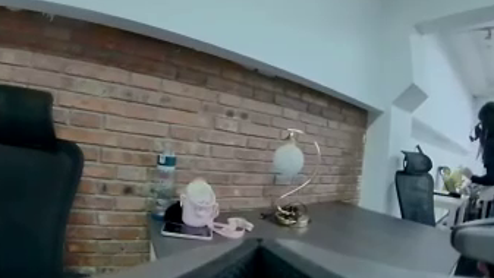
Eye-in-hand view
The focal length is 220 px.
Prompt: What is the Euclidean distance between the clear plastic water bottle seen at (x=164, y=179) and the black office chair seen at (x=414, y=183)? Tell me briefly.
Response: About 155.8 centimeters apart.

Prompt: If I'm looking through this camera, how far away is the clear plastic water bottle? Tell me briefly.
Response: 74.3 centimeters, roughly.

